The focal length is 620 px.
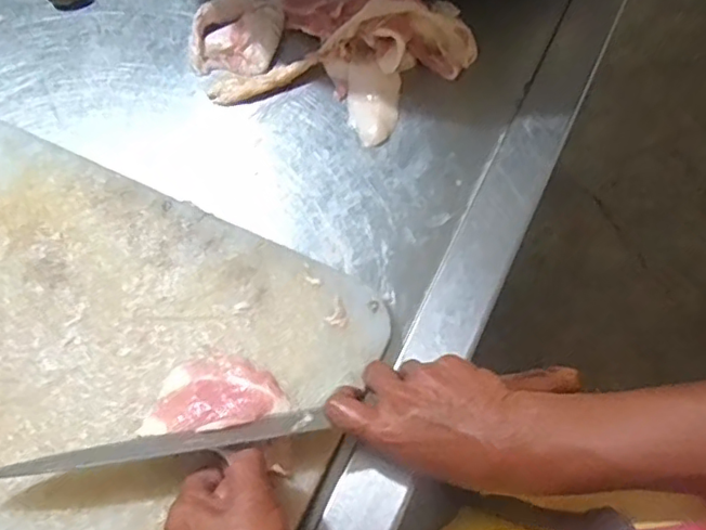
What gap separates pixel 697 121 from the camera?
5.034 feet

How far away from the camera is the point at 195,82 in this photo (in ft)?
2.049

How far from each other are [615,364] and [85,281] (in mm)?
1029

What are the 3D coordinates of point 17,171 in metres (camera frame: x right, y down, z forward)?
(-0.300, -0.084, 0.561)

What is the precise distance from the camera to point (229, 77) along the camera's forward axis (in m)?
0.624

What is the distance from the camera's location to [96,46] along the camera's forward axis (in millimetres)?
648

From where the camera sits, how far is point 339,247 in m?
0.550

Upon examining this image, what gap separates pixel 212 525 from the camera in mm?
376

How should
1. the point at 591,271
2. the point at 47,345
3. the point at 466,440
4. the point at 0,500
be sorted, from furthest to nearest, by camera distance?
the point at 591,271, the point at 47,345, the point at 0,500, the point at 466,440

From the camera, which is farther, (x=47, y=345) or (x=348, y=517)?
(x=47, y=345)

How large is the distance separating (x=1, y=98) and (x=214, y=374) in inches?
14.73

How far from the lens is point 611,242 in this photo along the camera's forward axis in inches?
55.27

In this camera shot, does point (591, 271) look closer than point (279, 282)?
No

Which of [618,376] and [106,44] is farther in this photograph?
[618,376]

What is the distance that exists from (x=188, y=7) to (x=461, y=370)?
49.0 centimetres

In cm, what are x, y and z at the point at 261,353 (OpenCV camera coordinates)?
(-7.1, 6.9, 48.8)

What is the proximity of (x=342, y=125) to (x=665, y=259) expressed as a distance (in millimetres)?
1051

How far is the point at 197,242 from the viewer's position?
0.531 metres

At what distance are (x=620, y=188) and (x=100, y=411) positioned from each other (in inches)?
50.52

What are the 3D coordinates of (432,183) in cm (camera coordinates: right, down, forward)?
(7.3, -7.5, 57.1)

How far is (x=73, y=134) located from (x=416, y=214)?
338 mm

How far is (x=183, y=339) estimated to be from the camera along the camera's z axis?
19.53 inches

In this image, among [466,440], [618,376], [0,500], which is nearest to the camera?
[466,440]
